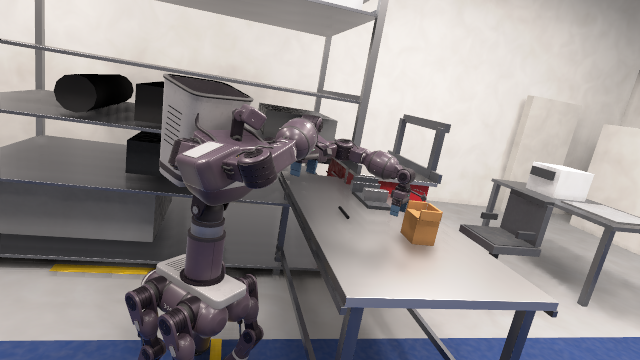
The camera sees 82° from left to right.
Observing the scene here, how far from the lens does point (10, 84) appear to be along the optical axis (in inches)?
180.43

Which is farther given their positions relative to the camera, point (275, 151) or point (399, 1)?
point (399, 1)

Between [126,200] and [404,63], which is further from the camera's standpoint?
[404,63]

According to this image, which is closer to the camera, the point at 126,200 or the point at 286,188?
the point at 286,188

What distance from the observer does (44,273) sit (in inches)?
98.81

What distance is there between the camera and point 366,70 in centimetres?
264.4

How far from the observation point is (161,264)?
172.8cm

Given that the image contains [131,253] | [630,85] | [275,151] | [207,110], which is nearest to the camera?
[275,151]

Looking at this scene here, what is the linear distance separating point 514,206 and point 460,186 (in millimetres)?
3101

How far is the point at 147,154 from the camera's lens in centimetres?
284.6

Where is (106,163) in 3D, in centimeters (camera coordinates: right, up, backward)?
(-172.9, 13.4, -300.5)

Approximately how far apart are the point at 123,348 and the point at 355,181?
5.438 ft

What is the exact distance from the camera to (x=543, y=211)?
10.192ft

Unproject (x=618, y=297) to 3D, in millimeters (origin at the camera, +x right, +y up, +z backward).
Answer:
(3016, -1187, -3750)

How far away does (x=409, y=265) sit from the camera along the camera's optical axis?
1.58 metres

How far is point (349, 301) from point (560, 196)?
3784 mm

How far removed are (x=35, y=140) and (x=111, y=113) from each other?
3.737 feet

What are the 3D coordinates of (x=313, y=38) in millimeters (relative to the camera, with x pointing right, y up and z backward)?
(-92, 1999, -5242)

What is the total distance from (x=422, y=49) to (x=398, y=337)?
449.9cm

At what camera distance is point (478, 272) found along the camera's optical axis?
1628 millimetres

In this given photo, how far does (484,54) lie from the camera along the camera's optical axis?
19.325 feet

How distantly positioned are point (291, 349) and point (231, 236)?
4.488ft

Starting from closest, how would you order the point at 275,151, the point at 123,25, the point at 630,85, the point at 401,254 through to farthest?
1. the point at 275,151
2. the point at 401,254
3. the point at 123,25
4. the point at 630,85
